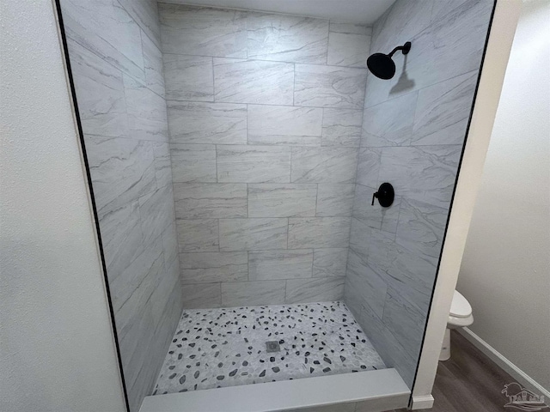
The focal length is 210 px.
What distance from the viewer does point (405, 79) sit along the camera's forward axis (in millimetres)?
1314

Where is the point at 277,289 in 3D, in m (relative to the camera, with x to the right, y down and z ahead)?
(0.02, 0.81, 2.07)

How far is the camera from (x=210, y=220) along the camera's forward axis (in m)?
1.82

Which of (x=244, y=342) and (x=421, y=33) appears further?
(x=244, y=342)

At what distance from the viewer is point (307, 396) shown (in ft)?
4.07

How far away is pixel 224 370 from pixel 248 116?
183cm

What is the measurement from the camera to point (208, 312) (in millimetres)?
2002

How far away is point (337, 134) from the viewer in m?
1.79

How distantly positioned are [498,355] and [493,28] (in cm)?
212

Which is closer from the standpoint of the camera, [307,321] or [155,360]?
[155,360]

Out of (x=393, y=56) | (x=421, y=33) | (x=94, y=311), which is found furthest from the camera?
(x=393, y=56)

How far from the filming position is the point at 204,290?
6.47ft

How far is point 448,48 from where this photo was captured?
3.36 feet

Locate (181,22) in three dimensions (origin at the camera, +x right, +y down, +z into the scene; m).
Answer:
(-0.65, -1.27, 1.49)

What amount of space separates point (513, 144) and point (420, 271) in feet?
4.11

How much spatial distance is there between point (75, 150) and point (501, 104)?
8.48 feet

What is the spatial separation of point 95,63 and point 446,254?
1.76 metres

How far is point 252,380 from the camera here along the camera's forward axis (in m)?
1.39

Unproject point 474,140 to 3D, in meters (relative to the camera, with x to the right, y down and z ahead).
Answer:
(0.88, -0.29, 0.95)

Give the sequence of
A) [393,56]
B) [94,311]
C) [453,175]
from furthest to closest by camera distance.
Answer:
[393,56]
[453,175]
[94,311]

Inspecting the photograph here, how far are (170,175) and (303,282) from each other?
1.52m

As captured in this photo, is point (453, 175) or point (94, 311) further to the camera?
point (453, 175)

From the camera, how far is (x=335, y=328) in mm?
1849
